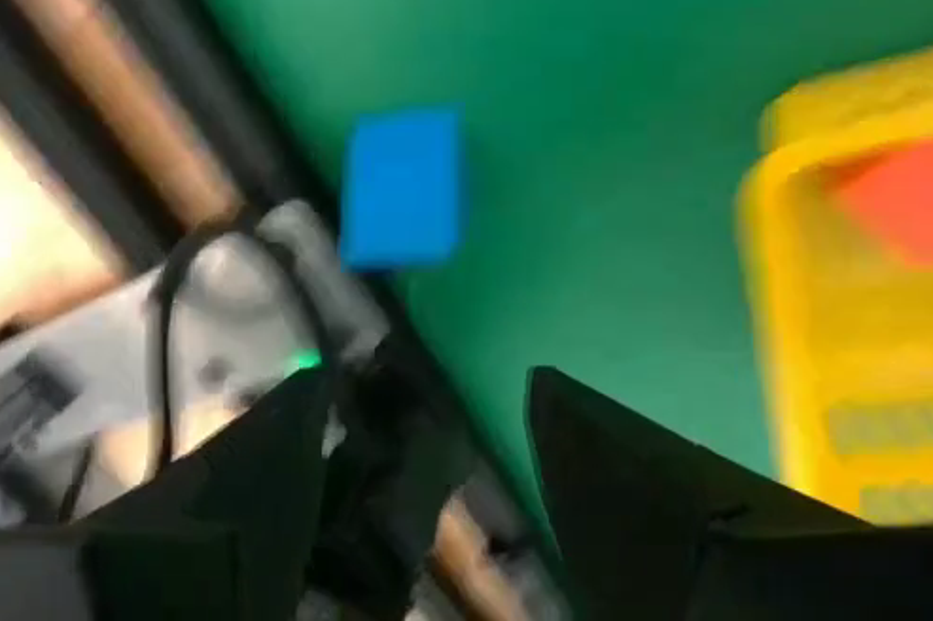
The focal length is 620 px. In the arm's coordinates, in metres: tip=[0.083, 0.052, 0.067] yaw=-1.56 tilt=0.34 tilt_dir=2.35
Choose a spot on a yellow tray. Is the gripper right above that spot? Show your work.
Yellow tray: pixel (879, 300)
Where the gripper would land: (480, 222)
Gap right in the picture ≈ 0.092 m
Gap up in the picture ≈ -0.002 m
Picture right, in the arm's axes = (cos(yaw), sin(yaw)) = (cos(-1.56), sin(-1.56)) = (0.011, -1.000)
Picture up, in the arm's axes = (-sin(yaw), cos(yaw)) = (1.000, 0.011)
Move = gap right × picture right + gap up × picture up = 0.092 × (0.011, -1.000) + (-0.002) × (1.000, 0.011) = (-0.001, -0.092) m
New position = tip + move = (0.083, 0.052) + (-0.001, -0.092) = (0.082, -0.040) m
Length of the move = √((-0.001)² + (-0.092)²) = 0.092 m
Lined up (within 0.02 m)? 0.092 ≥ 0.02, so no
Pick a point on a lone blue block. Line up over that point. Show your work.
Lone blue block: pixel (400, 186)
Where the gripper would land: (480, 222)
Gap right in the picture ≈ -0.020 m
Gap up in the picture ≈ 0.013 m
Picture right, in the arm's axes = (cos(yaw), sin(yaw)) = (cos(-1.56), sin(-1.56)) = (0.011, -1.000)
Picture up, in the arm's axes = (-sin(yaw), cos(yaw)) = (1.000, 0.011)
Move = gap right × picture right + gap up × picture up = -0.020 × (0.011, -1.000) + 0.013 × (1.000, 0.011) = (0.013, 0.020) m
New position = tip + move = (0.083, 0.052) + (0.013, 0.020) = (0.096, 0.072) m
Length of the move = √(0.013² + 0.020²) = 0.024 m
Lined up before the move (within 0.02 m)? 0.024 ≥ 0.02, so no
